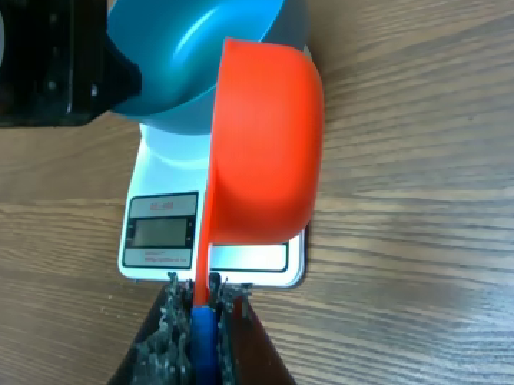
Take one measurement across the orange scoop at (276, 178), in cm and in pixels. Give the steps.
Actual span ≈ 2.8 cm
Edge pixels: (209, 171), (317, 183)
Span in pixels = √((317 − 209)² + (183 − 171)²) = 109 px
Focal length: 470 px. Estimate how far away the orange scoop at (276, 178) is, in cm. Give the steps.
Depth = focal length × actual span ÷ span in pixels = 470 × 2.8 ÷ 109 = 12.1 cm
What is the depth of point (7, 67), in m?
0.211
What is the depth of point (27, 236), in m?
0.470
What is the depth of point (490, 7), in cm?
30.5
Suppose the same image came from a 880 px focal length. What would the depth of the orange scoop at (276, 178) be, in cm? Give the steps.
Depth = focal length × actual span ÷ span in pixels = 880 × 2.8 ÷ 109 = 22.6 cm
